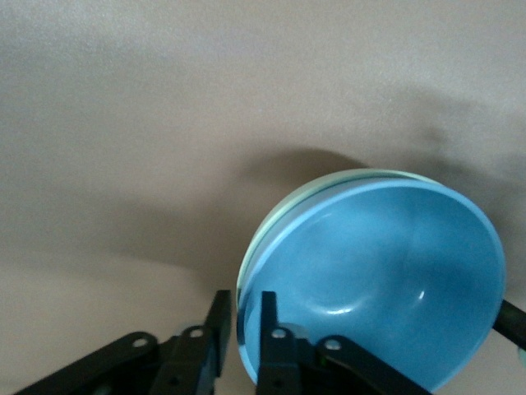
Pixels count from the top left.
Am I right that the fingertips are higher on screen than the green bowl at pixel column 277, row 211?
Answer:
no
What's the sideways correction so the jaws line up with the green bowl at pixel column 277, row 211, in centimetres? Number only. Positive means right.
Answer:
+1.6
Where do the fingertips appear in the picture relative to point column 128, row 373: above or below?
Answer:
above
